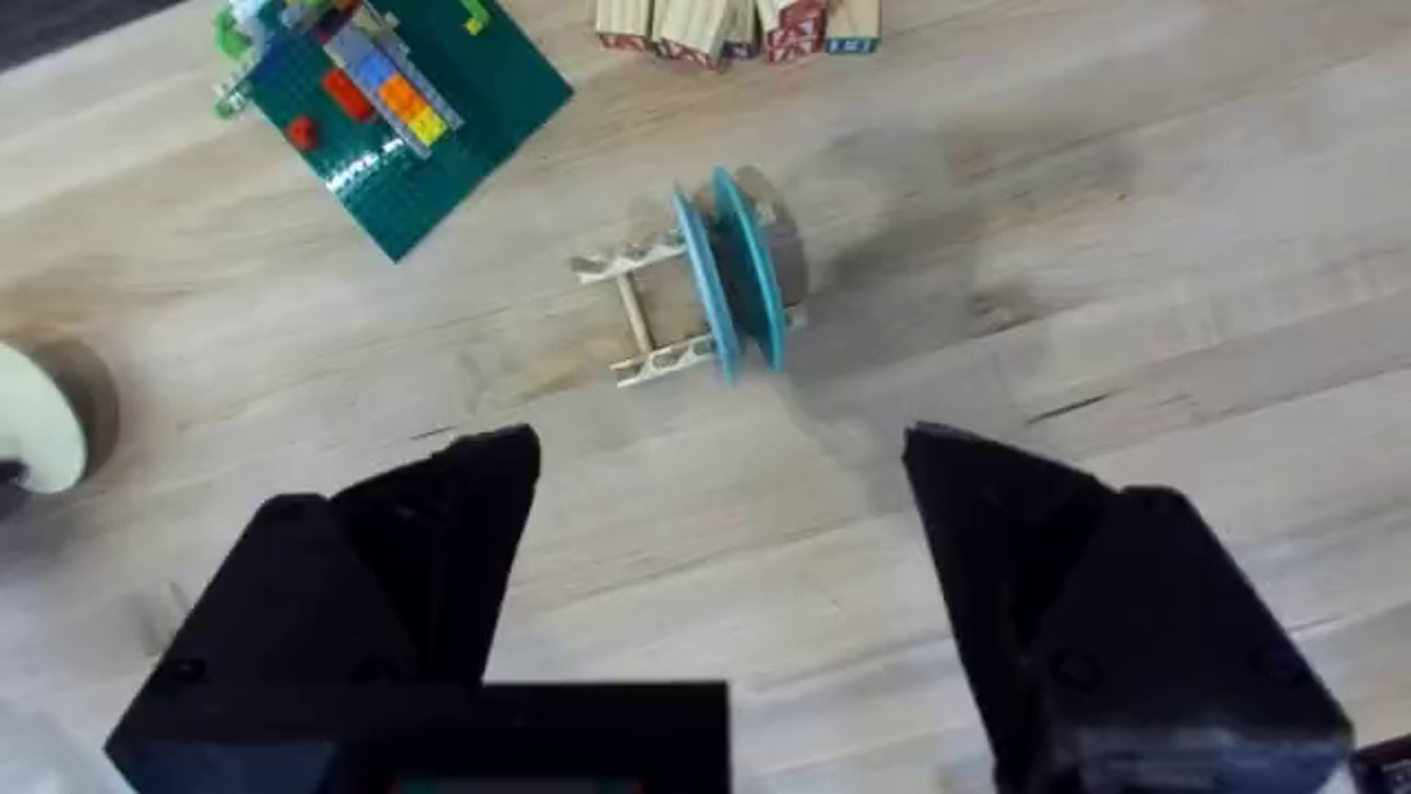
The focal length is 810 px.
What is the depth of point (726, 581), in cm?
52.4
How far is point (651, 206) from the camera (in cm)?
50.6
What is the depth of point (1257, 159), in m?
0.47
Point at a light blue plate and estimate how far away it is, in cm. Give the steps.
Position in the image: (688, 219)
Edges: (684, 198), (735, 376)
Span in pixels = sqrt((735 - 684)**2 + (376 - 198)**2) = 185 px
Real span ~ 9.6 cm
Distance from the camera = focal length * real span / span in pixels = 810 * 9.6 / 185 = 42.0 cm
